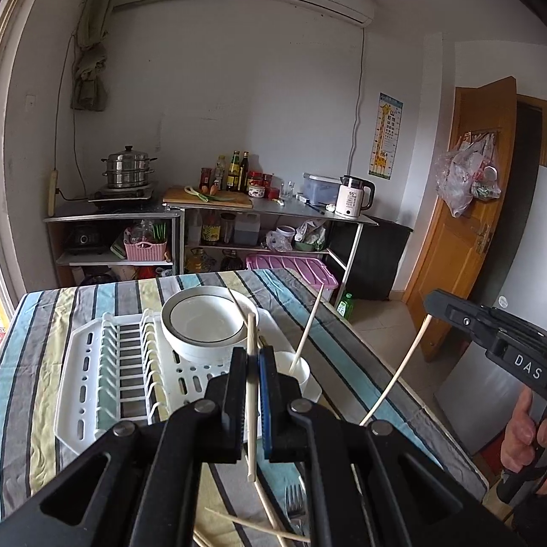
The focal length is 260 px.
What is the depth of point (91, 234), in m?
1.220
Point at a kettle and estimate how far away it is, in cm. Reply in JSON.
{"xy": [350, 206], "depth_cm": 133.8}
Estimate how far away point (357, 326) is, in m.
1.721
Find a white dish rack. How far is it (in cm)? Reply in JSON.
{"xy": [116, 355], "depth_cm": 38.6}
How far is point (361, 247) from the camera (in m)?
1.802
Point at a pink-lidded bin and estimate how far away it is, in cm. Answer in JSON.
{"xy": [312, 269], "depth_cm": 165.4}
